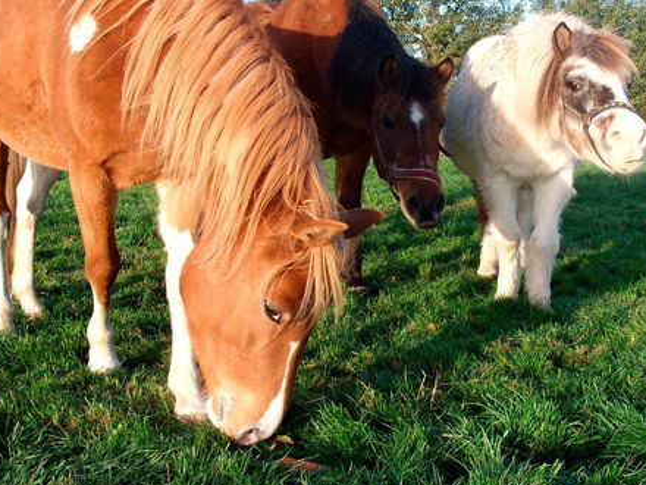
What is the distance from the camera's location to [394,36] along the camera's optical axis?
16.2 feet

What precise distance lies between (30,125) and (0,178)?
920 millimetres

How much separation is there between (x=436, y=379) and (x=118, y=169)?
6.23ft

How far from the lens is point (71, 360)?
3.63m

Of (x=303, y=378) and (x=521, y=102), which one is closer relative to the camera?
(x=303, y=378)

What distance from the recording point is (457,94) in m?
6.10

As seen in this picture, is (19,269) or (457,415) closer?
(457,415)

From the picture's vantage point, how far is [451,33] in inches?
1064

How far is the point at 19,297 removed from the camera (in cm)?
465

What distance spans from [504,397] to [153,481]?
5.25ft

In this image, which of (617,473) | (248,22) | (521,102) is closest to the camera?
(617,473)

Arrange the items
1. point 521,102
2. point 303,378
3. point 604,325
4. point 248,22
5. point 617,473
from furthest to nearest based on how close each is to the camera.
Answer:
1. point 521,102
2. point 604,325
3. point 303,378
4. point 248,22
5. point 617,473

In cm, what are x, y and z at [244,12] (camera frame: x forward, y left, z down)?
(286, 36, -105)

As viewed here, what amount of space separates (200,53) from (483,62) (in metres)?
3.66

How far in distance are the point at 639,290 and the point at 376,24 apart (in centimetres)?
308

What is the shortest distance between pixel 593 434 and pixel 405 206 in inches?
80.6

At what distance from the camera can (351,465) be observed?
7.88 ft

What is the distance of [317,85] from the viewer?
5127 millimetres

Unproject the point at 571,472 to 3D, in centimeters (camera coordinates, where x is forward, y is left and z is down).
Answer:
(240, -95, 88)

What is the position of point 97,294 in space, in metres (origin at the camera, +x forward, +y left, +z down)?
(3.52, 1.20, 0.27)

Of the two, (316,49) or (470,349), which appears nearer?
(470,349)

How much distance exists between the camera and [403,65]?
14.8 feet

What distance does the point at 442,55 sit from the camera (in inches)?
1018
